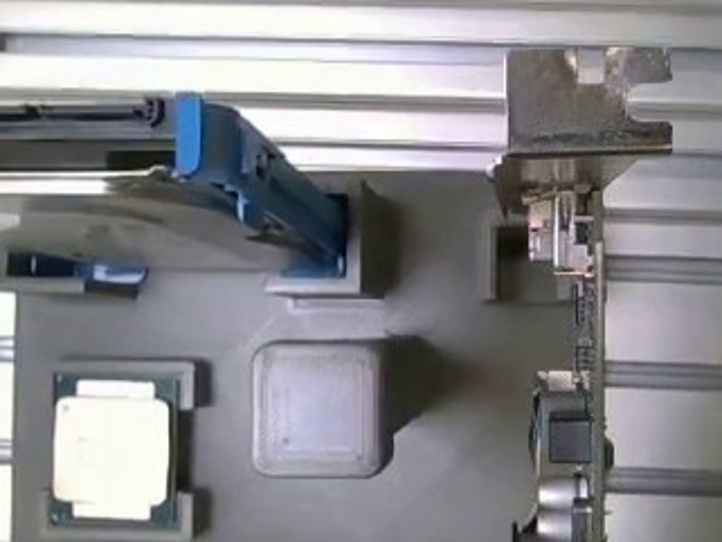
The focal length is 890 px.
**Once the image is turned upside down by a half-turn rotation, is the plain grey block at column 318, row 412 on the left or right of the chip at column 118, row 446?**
left

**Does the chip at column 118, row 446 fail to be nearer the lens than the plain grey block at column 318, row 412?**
yes

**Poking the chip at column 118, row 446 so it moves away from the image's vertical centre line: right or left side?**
right

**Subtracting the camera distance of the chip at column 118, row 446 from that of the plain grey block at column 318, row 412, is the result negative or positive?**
negative

